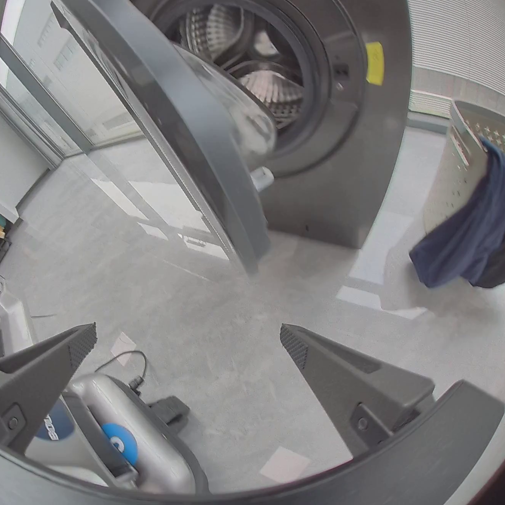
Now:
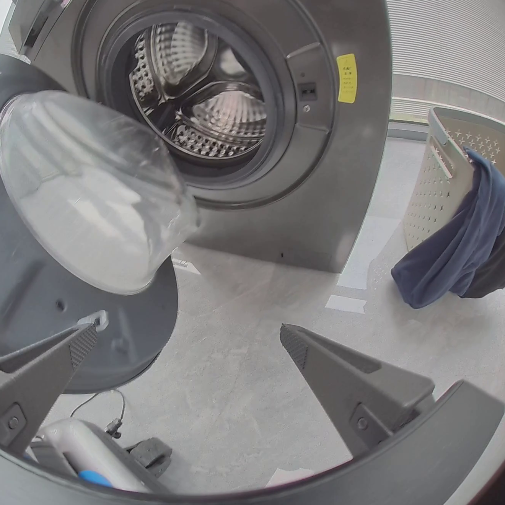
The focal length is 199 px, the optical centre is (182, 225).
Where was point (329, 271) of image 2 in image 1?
[351, 247]
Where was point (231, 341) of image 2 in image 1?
[253, 308]
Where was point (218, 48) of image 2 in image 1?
[253, 30]
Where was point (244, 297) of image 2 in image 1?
[267, 267]
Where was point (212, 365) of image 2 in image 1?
[234, 330]
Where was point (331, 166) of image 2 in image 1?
[358, 140]
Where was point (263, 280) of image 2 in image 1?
[286, 252]
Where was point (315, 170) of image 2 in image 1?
[344, 143]
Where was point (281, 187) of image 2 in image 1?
[312, 159]
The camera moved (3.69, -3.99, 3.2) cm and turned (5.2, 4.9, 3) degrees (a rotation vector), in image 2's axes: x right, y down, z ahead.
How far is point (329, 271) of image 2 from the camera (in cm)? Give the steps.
Same point in image 1: (351, 247)
Lens distortion: too large to triangulate
Depth ≈ 44.7 cm
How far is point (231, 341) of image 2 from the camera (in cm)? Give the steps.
Same point in image 1: (253, 308)
Lens distortion: too large to triangulate
Depth ≈ 47.2 cm
